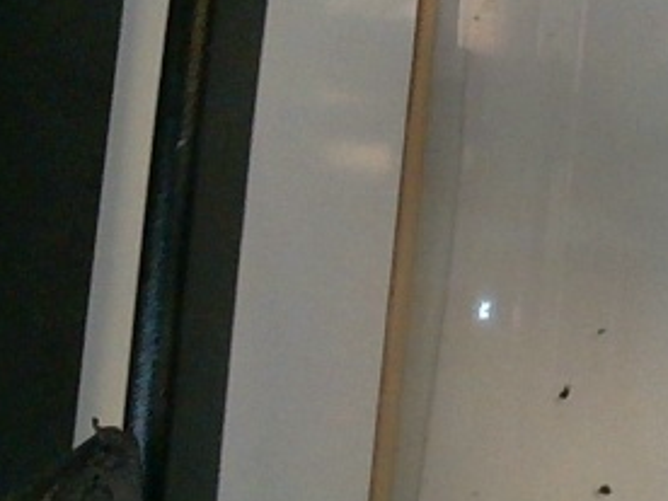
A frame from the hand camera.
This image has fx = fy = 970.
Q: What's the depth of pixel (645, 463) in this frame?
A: About 25.2 cm.
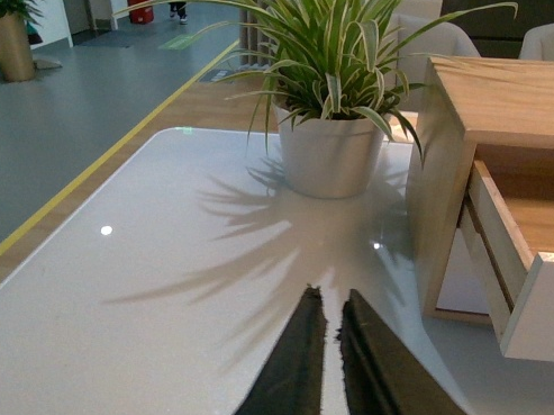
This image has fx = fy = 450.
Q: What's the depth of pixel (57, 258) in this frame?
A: About 55.7 cm.
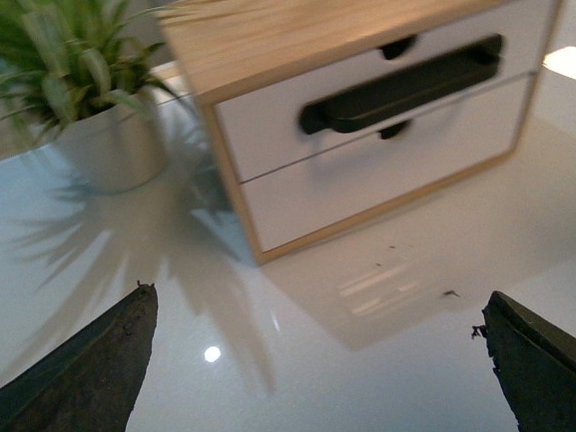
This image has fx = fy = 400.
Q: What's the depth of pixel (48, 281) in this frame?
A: About 48.3 cm.
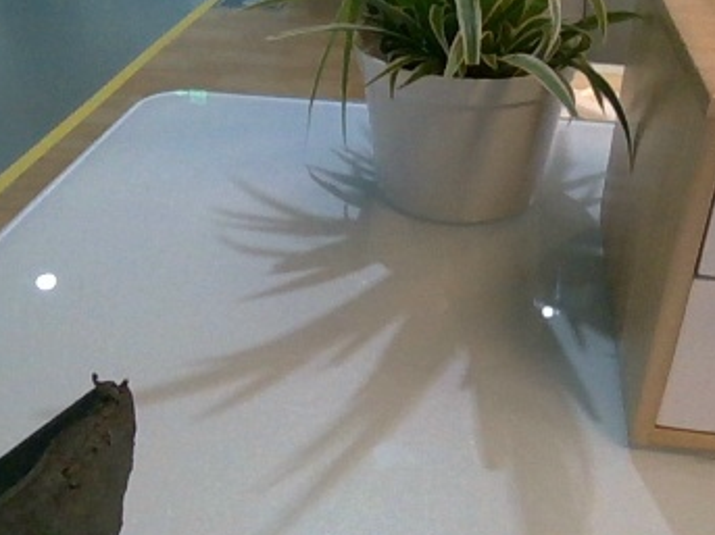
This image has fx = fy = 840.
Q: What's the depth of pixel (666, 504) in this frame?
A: About 43.2 cm.
